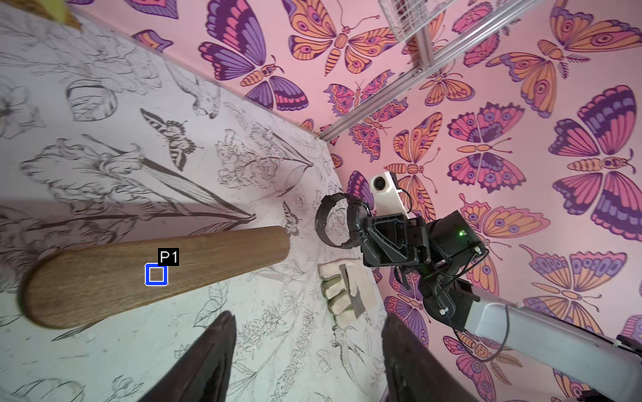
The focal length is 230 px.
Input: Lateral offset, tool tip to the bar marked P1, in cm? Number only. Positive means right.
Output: -12.9
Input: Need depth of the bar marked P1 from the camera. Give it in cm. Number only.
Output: 18.9
